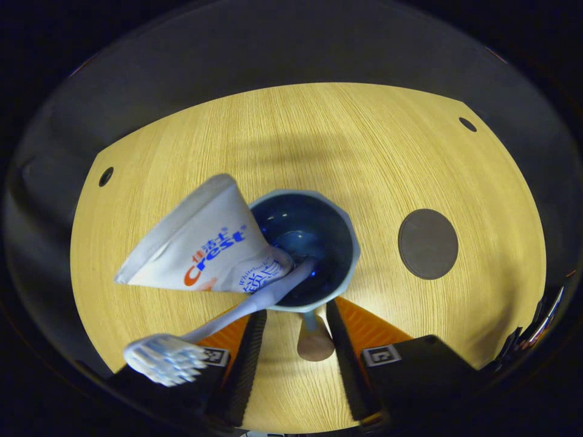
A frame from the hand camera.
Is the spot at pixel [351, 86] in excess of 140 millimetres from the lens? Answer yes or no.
Yes.

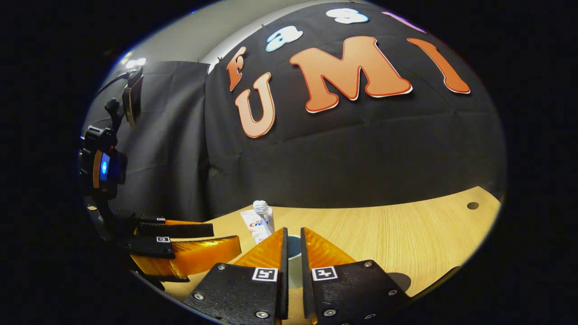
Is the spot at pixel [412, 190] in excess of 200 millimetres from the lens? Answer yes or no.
Yes.

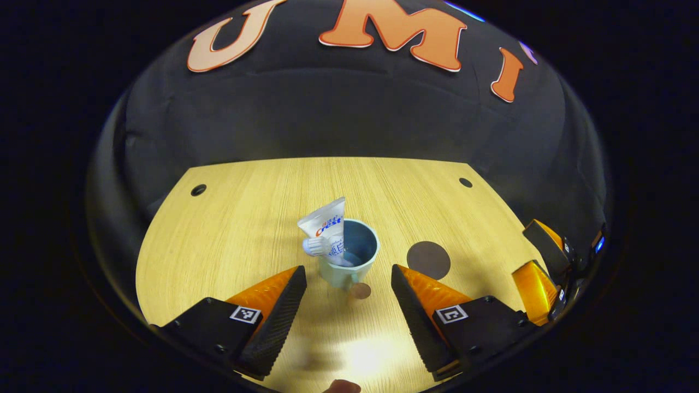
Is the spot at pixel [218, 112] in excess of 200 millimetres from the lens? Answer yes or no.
Yes.

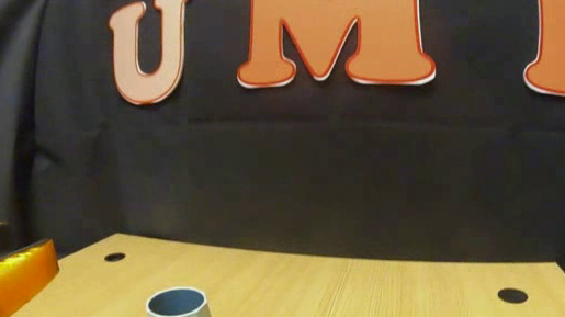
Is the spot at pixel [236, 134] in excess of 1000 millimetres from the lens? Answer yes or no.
No.

